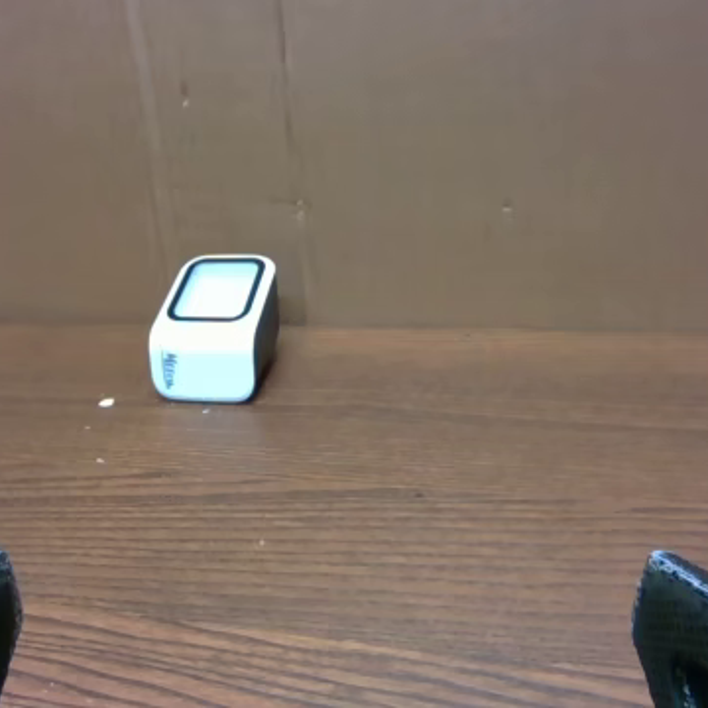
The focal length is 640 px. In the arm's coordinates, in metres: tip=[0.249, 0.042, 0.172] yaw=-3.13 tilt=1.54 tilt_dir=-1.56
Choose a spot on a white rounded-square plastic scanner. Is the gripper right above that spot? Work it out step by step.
White rounded-square plastic scanner: pixel (217, 325)
Spot straight below the gripper: below the picture
Offset right in the picture ≈ -0.097 m
Offset up in the picture ≈ 0.405 m
Picture right, in the arm's axes = (cos(yaw), sin(yaw)) = (cos(-3.13), sin(-3.13)) = (-1.000, -0.012)
Picture up, in the arm's axes = (-sin(yaw), cos(yaw)) = (0.012, -1.000)
Move = offset right × picture right + offset up × picture up = -0.097 × (-1.000, -0.012) + 0.405 × (0.012, -1.000) = (0.102, -0.404) m
Goal = tip + move = (0.249, 0.042) + (0.102, -0.404) = (0.351, -0.362) m
Distance to move = √(0.102² + (-0.404)²) = 0.417 m
Lined up (within 0.02 m)? 0.417 ≥ 0.02, so no
